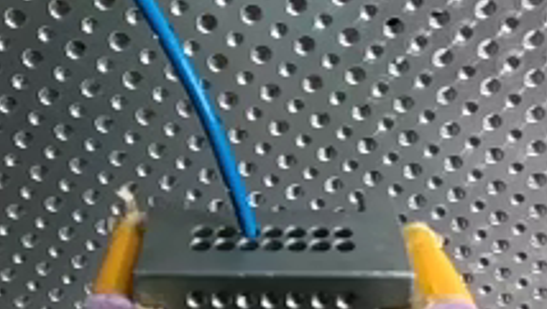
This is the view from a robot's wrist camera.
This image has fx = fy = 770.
How much distance separates the camera from pixel (458, 111), in inches? Leave out the unit.
14.4
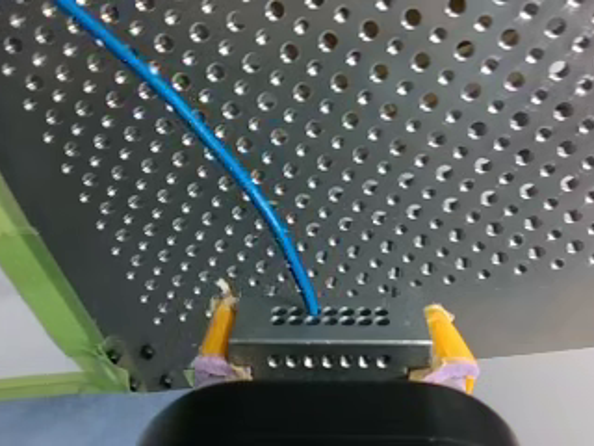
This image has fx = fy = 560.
How much distance separates the camera from pixel (103, 337), in inches? Leave out the unit.
16.2
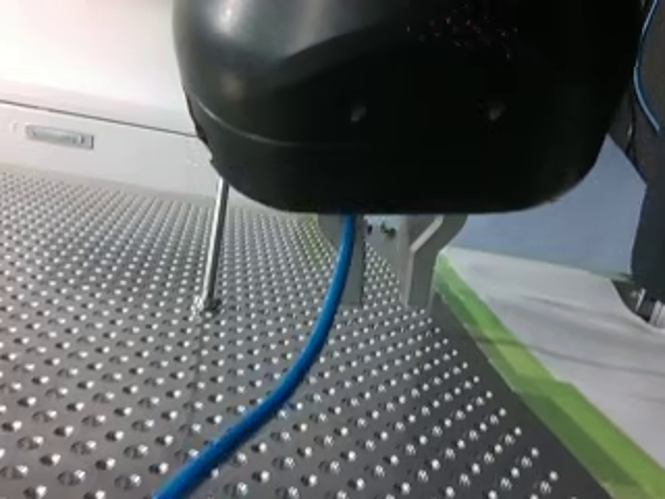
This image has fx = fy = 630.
How much distance separates the camera from pixel (44, 67), in inches? Leave out the unit.
54.9
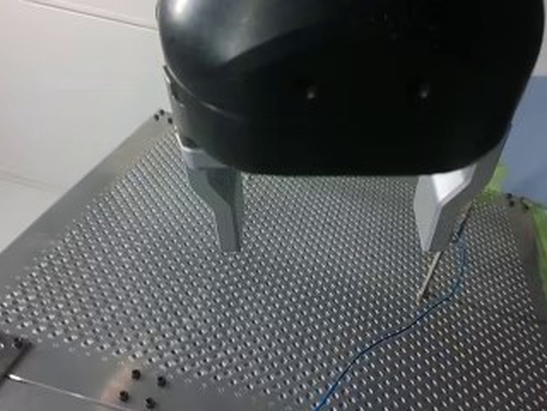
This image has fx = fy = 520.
How much distance separates the camera from the post near (429, 278), in inches? Leave out the unit.
30.3
